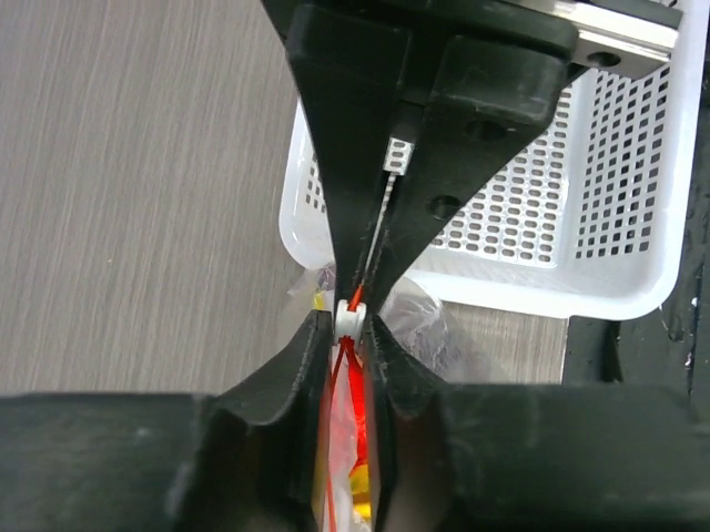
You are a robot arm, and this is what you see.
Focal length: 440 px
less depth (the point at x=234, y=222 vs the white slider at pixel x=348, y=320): The white slider at pixel x=348, y=320
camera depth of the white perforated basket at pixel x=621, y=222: 324mm
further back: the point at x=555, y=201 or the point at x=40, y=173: The point at x=40, y=173
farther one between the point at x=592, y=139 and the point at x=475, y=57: The point at x=592, y=139
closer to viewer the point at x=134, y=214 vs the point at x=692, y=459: The point at x=692, y=459
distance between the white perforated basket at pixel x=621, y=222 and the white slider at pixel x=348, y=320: 275mm
